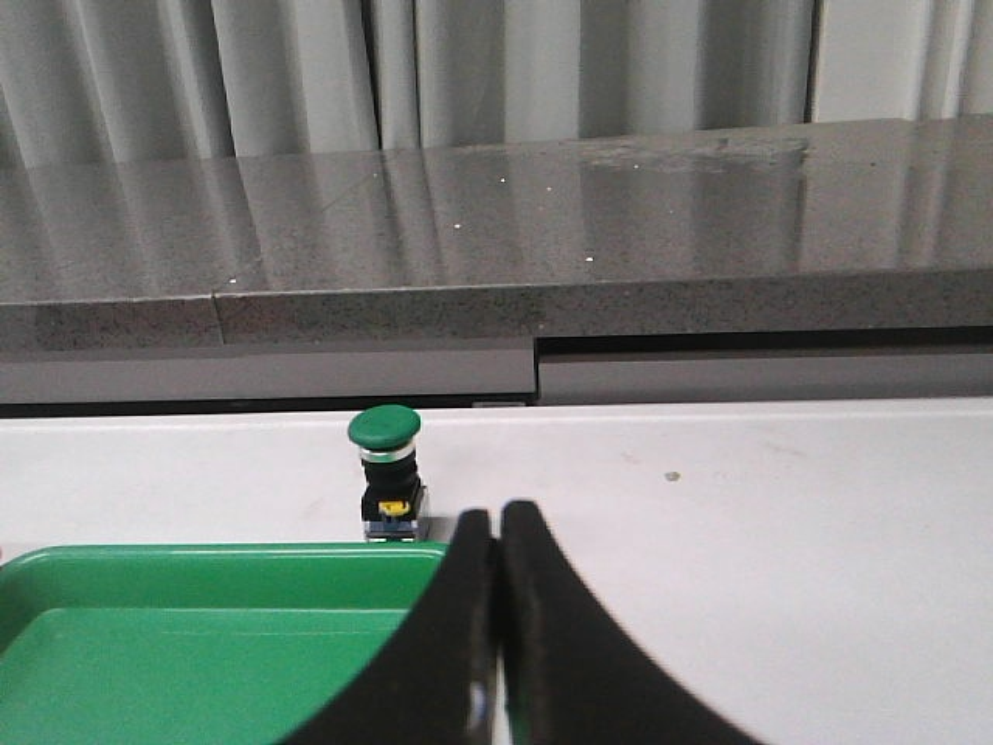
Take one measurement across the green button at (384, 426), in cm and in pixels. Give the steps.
True size ≈ 3.6 cm
Endpoints: (349, 426), (419, 426)
Size in pixels = 419 − 349 = 70 px
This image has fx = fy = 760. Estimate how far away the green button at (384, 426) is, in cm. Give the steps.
Distance = focal length × true size ÷ size in pixels = 760 × 3.6 ÷ 70 = 39.1 cm
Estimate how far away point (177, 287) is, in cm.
56.5
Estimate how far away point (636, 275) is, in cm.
52.1
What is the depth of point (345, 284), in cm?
54.6
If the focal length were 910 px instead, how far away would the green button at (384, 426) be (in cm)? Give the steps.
Distance = focal length × true size ÷ size in pixels = 910 × 3.6 ÷ 70 = 46.8 cm
